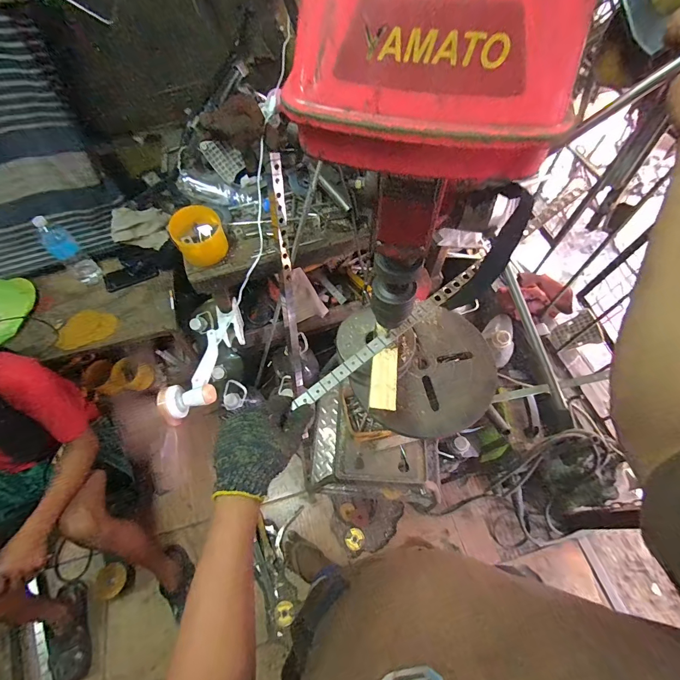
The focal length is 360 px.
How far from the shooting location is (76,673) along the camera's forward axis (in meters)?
1.027

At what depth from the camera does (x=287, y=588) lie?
1161mm

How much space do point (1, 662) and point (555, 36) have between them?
1.725 metres

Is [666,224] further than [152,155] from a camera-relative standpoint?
No

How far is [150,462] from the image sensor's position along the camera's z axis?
1.254 meters

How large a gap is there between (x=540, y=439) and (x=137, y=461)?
1297 millimetres

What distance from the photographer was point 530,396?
105.6 cm

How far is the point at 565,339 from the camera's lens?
3.567ft

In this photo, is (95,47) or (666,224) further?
(95,47)

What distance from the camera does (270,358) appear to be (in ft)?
4.142

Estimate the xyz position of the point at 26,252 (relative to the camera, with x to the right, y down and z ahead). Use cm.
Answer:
(-96.6, -26.8, 110.4)

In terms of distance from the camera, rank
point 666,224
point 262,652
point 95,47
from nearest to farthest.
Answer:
point 666,224 < point 95,47 < point 262,652

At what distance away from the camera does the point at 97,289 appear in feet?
3.912

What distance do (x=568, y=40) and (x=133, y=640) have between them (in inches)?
63.35

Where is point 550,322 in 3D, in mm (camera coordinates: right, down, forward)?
(678, -57, 1151)

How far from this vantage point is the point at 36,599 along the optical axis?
107.7 cm

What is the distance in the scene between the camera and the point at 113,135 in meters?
1.105

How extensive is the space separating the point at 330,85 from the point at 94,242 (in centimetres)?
123.5

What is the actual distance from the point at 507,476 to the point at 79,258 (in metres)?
1.512

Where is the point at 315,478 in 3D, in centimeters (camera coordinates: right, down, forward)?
(-7.5, 43.1, 111.1)

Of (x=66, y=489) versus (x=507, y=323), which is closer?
(x=66, y=489)

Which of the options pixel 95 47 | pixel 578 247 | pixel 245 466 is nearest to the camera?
pixel 245 466

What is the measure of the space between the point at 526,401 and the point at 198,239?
0.996 meters
